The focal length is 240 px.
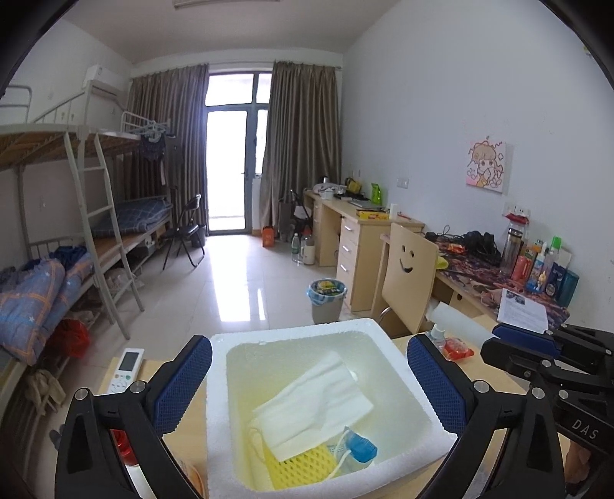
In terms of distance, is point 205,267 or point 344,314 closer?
point 344,314

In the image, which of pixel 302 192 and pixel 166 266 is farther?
pixel 302 192

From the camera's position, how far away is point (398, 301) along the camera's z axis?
1.081 metres

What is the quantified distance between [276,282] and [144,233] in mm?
1626

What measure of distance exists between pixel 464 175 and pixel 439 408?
1.595m

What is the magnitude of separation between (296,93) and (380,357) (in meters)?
3.651

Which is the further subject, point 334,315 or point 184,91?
point 184,91

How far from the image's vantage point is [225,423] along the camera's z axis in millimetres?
131

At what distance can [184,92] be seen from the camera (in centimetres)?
234.3

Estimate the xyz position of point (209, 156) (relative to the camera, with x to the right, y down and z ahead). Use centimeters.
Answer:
(-148.0, -165.6, 301.8)

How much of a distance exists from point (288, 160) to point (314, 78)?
141.8 centimetres

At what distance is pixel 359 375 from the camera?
0.787 ft

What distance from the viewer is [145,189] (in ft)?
9.123

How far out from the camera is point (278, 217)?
125.58 inches

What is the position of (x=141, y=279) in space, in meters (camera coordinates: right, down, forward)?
(-1.767, 0.130, 2.042)

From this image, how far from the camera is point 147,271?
7.227 feet

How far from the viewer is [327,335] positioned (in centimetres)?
23.3

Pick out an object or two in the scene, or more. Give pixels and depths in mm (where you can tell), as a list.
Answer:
- remote control [126,369]: 292 mm
- yellow mesh sponge [299,466]
- folded white cloth [314,399]: 217 mm
- smiley chair [408,276]: 974 mm
- red-capped spray bottle [122,449]
- white foam box [299,334]: 231 mm
